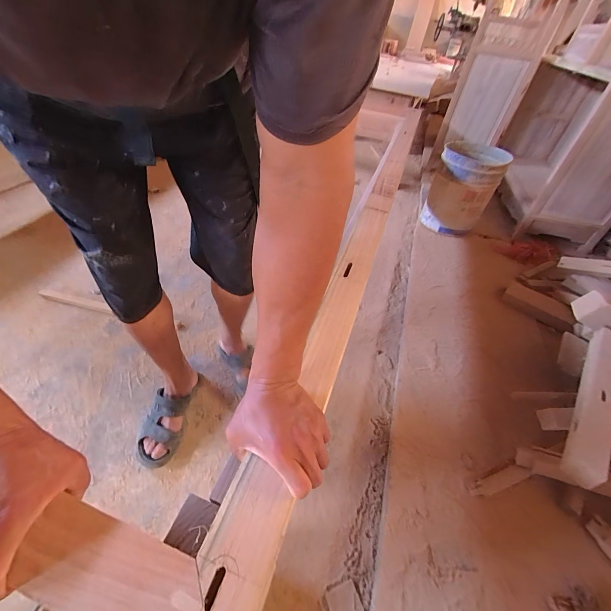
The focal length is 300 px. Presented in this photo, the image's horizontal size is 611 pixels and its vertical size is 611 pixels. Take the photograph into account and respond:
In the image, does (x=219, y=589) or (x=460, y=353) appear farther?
(x=460, y=353)

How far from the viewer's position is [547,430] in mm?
703

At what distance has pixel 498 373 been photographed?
950 millimetres

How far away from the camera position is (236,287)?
66.2 cm

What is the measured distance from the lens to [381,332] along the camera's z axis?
1124 mm

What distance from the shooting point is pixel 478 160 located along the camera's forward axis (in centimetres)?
138.6

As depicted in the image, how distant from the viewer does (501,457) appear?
732 millimetres

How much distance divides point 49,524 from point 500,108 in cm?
276.8

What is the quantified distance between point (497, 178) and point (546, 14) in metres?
1.315

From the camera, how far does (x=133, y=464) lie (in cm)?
74.8

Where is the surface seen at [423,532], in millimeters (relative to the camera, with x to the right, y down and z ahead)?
(249, 477, 622)

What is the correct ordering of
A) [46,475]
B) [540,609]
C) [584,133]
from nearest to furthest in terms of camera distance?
1. [46,475]
2. [540,609]
3. [584,133]

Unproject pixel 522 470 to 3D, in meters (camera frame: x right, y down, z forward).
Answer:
(0.508, 0.388, 0.694)

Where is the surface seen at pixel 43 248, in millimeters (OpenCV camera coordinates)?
(-1176, -254, 1329)

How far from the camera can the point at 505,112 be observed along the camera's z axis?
6.642 feet

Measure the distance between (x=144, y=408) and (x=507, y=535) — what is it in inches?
36.53

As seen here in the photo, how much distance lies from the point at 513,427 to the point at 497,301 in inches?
25.35

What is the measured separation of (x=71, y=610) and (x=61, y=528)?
2.70 inches

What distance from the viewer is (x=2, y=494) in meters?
0.265

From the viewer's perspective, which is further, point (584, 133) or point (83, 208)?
point (584, 133)

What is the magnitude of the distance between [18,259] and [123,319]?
3.566ft

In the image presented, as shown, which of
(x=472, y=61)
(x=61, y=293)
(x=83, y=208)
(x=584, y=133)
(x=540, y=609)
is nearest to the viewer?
(x=83, y=208)

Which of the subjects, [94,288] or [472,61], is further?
[472,61]
